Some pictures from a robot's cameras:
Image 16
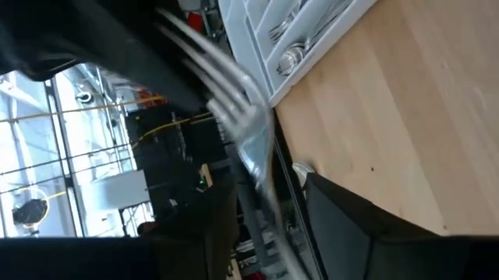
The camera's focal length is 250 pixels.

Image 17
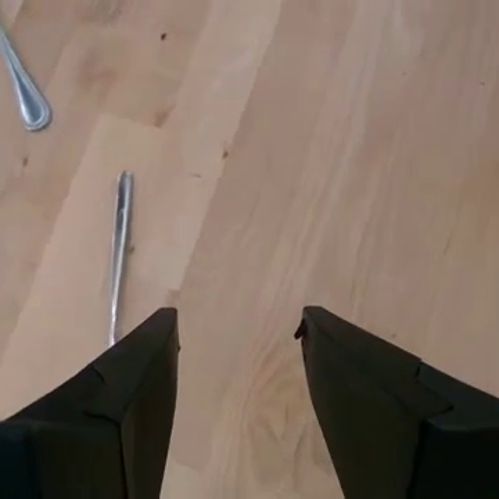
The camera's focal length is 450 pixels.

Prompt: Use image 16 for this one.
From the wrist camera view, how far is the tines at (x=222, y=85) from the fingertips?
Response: ~4.8cm.

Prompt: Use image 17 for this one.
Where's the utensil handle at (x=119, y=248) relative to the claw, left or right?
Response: Left.

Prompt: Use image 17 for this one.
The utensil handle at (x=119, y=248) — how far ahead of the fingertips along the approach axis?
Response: ~17.2cm.

